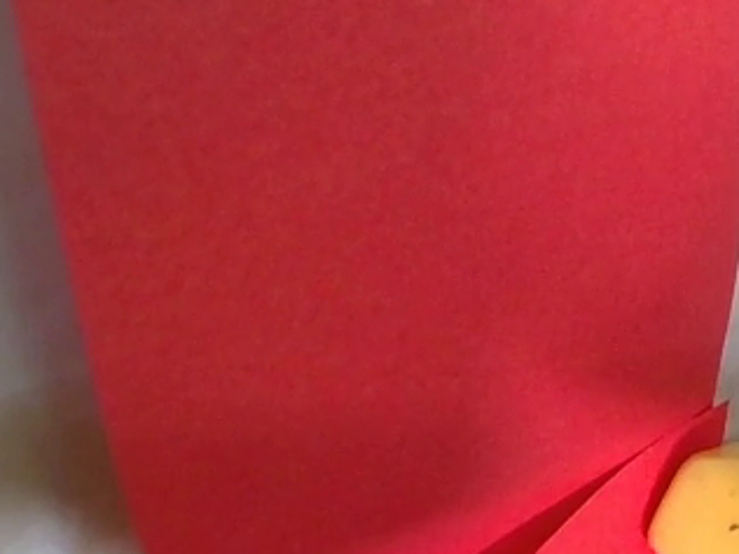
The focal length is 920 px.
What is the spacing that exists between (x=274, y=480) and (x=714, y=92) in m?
0.075

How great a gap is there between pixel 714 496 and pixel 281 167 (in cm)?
8.0

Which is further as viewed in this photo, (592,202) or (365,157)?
(592,202)

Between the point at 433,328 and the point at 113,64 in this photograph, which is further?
the point at 433,328

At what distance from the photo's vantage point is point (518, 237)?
10.0 cm

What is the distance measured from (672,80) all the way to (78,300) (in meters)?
0.074

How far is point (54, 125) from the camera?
6.8 cm

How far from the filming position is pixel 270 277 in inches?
3.19

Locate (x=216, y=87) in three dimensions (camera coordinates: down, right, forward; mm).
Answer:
(-14, -11, 74)

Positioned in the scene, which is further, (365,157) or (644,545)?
(644,545)

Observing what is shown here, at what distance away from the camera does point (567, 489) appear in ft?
0.386

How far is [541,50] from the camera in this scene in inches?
3.75

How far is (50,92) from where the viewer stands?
0.067 metres

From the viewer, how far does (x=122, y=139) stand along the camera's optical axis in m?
0.071

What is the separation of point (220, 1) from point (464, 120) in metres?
0.028

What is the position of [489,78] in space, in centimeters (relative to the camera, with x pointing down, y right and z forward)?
(-1.9, 1.2, 9.2)

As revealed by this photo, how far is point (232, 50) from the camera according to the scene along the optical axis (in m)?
0.074
